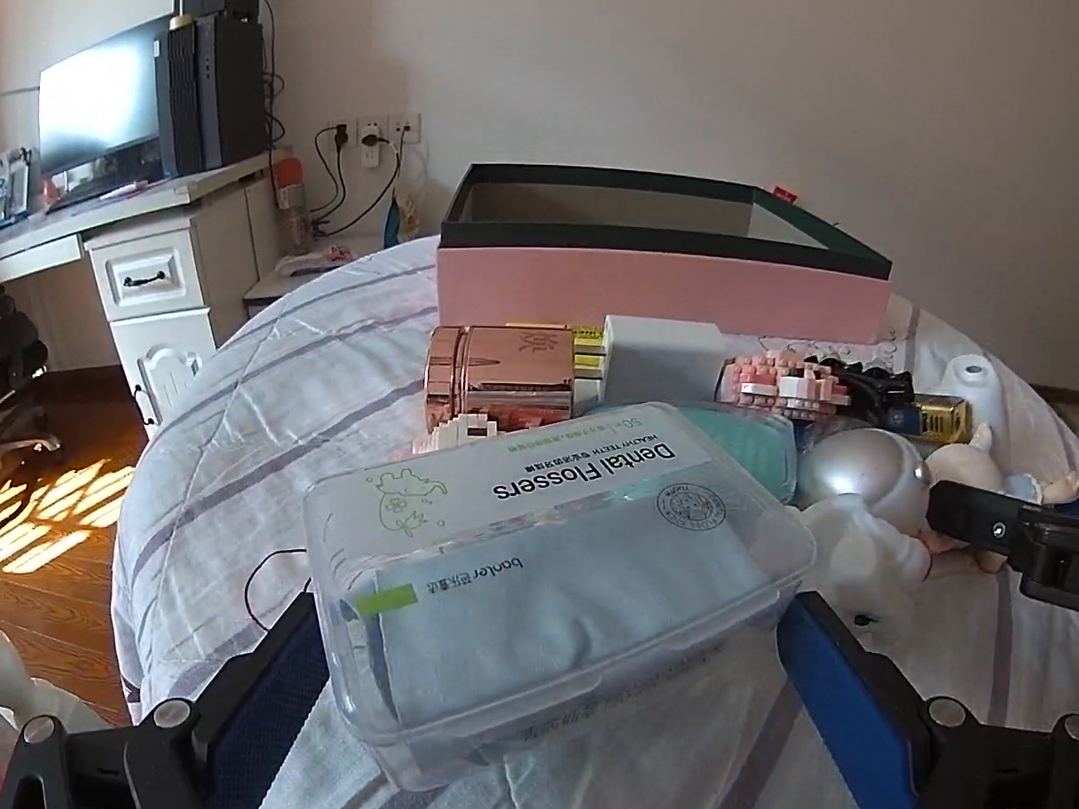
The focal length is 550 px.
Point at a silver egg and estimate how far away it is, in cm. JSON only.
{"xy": [875, 464], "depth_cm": 13.7}
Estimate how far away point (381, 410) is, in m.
0.220
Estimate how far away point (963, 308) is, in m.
1.634
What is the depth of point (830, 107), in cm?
123.2
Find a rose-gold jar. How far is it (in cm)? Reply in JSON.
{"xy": [510, 376], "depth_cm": 18.8}
